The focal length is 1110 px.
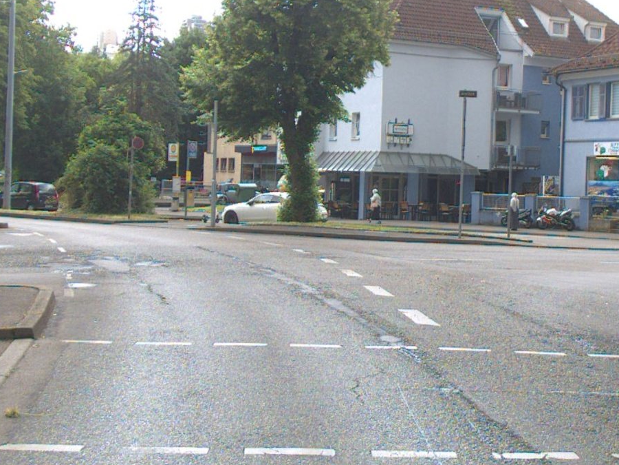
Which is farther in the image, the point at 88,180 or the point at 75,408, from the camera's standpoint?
the point at 88,180

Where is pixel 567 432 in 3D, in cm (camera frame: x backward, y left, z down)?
(-694, -162, 119)

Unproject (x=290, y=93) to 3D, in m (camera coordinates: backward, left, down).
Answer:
(-36.78, 0.62, -4.39)

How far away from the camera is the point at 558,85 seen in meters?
60.9

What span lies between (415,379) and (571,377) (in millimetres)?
1333

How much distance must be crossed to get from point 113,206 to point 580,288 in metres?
28.7

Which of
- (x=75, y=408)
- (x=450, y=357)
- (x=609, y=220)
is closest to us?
(x=75, y=408)

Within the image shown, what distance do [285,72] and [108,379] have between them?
1144 inches

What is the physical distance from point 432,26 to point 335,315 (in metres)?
46.9

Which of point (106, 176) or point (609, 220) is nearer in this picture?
point (106, 176)

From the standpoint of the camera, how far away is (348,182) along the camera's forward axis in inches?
2489

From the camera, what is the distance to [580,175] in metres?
53.1

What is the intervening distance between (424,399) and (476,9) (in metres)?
55.0

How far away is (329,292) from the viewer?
15.5m

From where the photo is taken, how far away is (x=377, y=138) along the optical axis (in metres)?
56.7

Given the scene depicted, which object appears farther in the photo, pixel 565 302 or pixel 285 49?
pixel 285 49

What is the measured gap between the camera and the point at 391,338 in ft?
35.8

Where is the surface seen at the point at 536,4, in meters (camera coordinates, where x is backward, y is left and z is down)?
(-62.25, -12.93, -12.36)

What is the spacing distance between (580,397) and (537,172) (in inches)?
2109

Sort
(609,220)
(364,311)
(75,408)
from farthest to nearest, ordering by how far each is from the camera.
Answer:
1. (609,220)
2. (364,311)
3. (75,408)

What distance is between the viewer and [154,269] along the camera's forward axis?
18981mm

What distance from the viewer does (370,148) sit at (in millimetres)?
57370

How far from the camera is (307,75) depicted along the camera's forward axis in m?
37.9
